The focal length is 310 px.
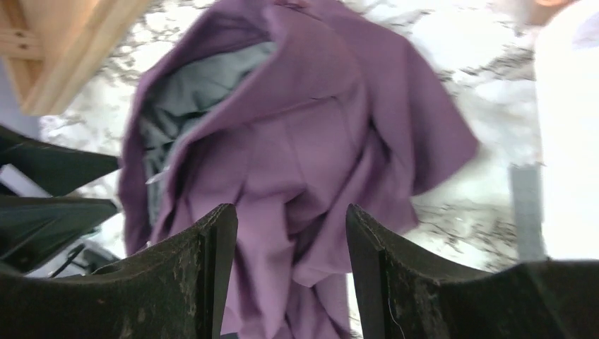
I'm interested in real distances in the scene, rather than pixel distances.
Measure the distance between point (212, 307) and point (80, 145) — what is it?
557 millimetres

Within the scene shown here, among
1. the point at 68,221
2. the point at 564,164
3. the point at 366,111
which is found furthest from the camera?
the point at 68,221

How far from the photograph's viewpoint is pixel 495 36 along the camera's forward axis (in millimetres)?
203

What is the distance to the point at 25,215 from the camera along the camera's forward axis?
22.5 centimetres

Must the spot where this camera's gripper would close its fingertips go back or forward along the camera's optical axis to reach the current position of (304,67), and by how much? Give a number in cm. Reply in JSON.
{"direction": "forward", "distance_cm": 2.9}

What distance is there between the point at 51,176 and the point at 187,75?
18.8 cm

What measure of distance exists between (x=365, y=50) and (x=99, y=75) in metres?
0.436

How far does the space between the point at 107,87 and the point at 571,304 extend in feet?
1.789

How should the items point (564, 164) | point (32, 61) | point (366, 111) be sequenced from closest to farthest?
point (564, 164), point (366, 111), point (32, 61)

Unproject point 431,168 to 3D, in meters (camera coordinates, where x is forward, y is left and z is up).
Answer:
(0.208, -0.088, 0.002)

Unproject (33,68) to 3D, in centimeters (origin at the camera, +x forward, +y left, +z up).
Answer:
(52.0, 46.0, 17.6)

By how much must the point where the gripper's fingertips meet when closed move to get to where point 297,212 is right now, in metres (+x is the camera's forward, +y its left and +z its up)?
(0.082, -0.002, -0.012)

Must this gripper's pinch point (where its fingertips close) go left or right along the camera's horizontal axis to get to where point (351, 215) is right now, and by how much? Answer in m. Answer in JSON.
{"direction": "right", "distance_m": 0.026}

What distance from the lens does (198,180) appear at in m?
0.250

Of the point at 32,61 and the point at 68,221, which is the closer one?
the point at 68,221

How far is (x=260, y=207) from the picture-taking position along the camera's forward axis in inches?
9.05

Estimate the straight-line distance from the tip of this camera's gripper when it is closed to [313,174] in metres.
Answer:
0.076

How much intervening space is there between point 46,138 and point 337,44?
66.0 centimetres

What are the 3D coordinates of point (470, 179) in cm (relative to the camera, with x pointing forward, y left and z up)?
(22.5, -12.5, -0.6)

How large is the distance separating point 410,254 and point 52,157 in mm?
335

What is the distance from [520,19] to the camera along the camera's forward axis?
0.194 m

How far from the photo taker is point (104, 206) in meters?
0.252

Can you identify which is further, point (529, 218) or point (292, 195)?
point (292, 195)

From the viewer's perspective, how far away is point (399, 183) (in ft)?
0.701

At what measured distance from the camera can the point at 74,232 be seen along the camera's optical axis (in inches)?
9.88

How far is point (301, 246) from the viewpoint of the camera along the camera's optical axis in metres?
0.245
